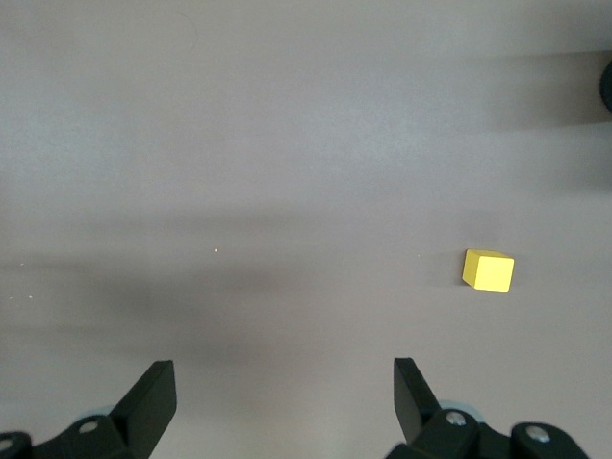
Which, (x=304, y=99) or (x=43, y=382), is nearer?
(x=304, y=99)

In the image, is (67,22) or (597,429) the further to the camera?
(597,429)

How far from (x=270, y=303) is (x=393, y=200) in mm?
249

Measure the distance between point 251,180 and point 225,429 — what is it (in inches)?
16.78

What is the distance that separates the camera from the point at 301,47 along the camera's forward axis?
529 mm

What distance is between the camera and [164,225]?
0.578 m

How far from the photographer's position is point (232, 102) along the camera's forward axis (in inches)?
21.45

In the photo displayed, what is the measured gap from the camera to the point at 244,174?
0.561m

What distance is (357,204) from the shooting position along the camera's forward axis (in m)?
0.564

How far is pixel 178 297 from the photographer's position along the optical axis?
597mm

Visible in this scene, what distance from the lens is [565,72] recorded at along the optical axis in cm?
52.3

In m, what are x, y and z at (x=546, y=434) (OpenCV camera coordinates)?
(0.061, 0.052, 0.093)

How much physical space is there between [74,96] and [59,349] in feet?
1.340

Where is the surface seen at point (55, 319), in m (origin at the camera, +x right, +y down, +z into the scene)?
(-0.411, 0.148, 0.608)

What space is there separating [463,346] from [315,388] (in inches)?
9.88

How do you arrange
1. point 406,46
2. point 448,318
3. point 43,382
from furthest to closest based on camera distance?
point 43,382 → point 448,318 → point 406,46

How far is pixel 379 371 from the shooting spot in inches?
23.90

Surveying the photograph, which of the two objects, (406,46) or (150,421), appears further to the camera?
(406,46)

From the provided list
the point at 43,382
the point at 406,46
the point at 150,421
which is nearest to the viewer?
the point at 150,421

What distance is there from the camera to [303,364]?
60.9cm

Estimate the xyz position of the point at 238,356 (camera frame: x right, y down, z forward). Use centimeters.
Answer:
(-11.1, 20.8, 61.0)

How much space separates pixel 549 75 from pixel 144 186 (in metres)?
0.616

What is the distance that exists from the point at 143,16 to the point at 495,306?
682 millimetres
